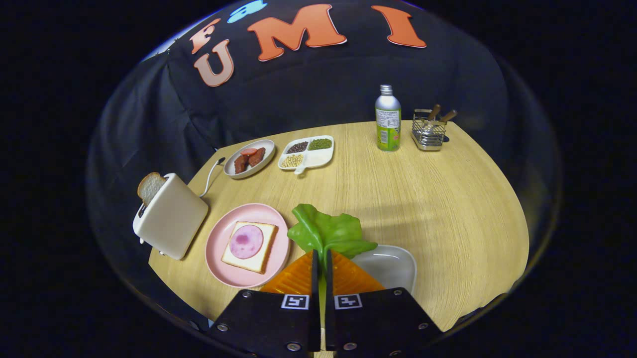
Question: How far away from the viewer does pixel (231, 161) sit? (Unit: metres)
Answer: 0.553 m.

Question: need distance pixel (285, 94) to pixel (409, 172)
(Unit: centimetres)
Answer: Just about 61.3 cm.

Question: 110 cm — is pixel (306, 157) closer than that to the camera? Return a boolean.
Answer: True

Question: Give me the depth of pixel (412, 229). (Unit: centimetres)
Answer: Around 24.1 cm.

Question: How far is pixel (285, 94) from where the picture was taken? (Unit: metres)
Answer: Depth: 0.598 m.

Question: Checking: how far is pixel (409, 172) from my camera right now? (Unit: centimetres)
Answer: 33.5 cm, roughly.

